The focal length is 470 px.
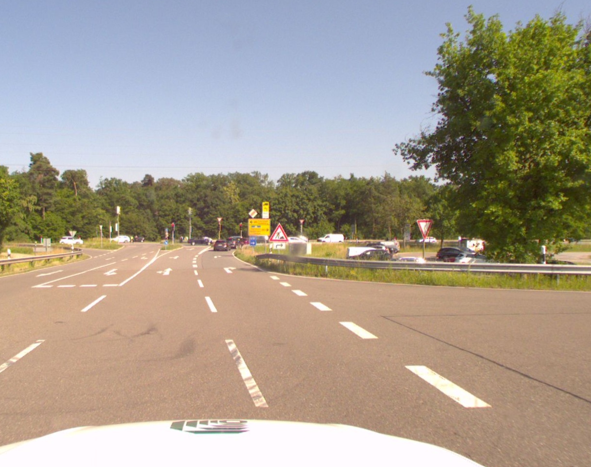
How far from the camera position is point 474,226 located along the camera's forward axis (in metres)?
21.5

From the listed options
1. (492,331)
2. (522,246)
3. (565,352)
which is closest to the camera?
(565,352)

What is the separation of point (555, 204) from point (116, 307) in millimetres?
15206

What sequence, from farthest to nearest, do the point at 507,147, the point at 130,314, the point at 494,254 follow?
the point at 494,254 → the point at 507,147 → the point at 130,314

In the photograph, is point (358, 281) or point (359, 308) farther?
point (358, 281)

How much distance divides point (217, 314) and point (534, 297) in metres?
8.63

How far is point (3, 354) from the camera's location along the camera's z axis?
5.80 meters

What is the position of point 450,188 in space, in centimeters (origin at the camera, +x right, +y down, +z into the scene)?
(605, -180, 2120)

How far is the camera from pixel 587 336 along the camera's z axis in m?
8.24

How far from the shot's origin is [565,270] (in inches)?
653

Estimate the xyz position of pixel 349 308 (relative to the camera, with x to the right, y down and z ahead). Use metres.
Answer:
(1.06, 1.65, 10.86)

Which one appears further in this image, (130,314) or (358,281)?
(358,281)

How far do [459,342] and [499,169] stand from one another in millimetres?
13614

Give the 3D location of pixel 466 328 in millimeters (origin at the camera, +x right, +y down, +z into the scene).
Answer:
(2755, 1584, 8693)

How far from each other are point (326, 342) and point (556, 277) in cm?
1212

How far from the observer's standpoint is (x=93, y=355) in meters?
5.92

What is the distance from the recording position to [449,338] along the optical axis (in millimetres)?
7729

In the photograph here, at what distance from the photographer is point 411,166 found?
22384 millimetres

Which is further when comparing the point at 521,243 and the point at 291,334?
the point at 521,243

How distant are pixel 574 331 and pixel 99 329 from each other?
782 cm

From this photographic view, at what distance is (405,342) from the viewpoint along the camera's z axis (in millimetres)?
7317

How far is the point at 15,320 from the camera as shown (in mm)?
8484

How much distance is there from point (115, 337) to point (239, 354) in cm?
228
